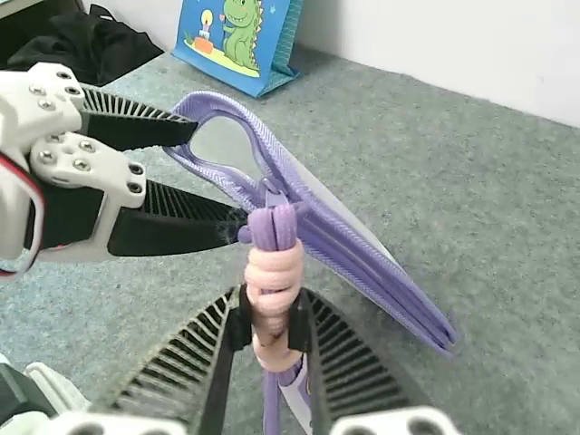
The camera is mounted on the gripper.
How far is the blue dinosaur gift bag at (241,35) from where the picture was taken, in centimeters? approx. 54.7 centimeters
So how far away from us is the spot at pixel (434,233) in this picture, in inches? approx. 14.6 inches
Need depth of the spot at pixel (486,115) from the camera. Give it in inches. approx. 18.6 inches
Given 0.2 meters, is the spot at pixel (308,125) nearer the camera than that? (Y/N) N
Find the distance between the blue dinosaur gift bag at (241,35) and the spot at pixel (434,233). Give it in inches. approx. 14.6 inches
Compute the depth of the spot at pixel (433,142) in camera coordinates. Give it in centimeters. approx. 45.3 centimeters
